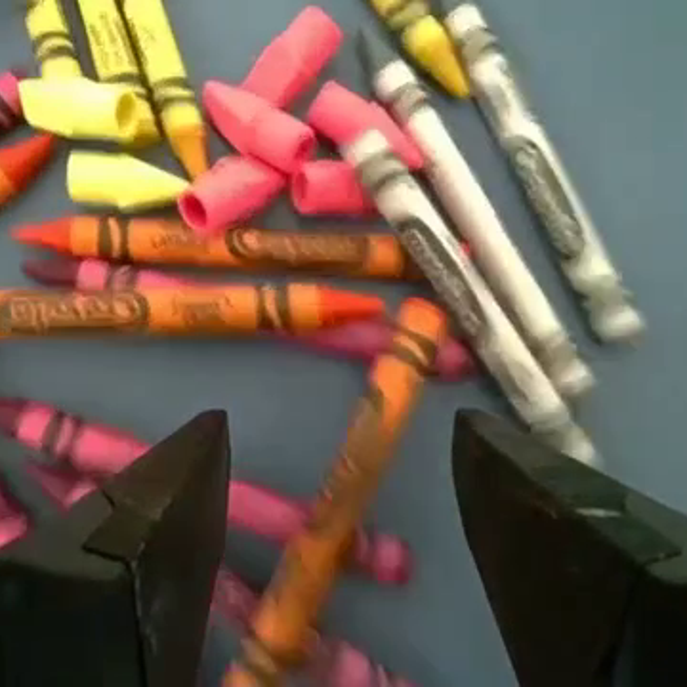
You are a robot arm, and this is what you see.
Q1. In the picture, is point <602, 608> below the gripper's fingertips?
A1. yes

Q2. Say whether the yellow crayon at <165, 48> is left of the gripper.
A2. yes

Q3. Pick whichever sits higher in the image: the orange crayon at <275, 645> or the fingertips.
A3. the fingertips

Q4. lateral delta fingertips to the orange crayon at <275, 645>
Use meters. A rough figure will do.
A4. left 0.01 m

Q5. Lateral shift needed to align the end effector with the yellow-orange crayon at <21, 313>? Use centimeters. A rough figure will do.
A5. left 6 cm

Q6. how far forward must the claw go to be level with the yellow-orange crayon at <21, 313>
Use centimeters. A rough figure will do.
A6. approx. 2 cm

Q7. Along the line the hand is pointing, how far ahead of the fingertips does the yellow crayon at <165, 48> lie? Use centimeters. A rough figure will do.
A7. approx. 5 cm

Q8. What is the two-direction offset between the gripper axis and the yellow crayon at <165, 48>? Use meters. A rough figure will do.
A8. left 0.04 m and up 0.07 m

